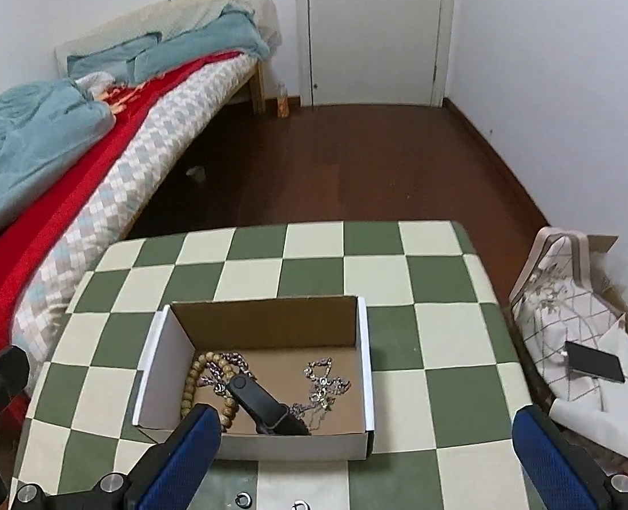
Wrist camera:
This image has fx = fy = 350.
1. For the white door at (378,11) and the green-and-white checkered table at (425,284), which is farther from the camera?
the white door
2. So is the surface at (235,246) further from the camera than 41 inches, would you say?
no
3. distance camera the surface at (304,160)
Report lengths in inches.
62.9 inches
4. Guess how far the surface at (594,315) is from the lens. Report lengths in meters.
0.605 meters
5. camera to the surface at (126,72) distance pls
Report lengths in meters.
1.619 meters
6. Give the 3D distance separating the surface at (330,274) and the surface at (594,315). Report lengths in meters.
0.649 meters
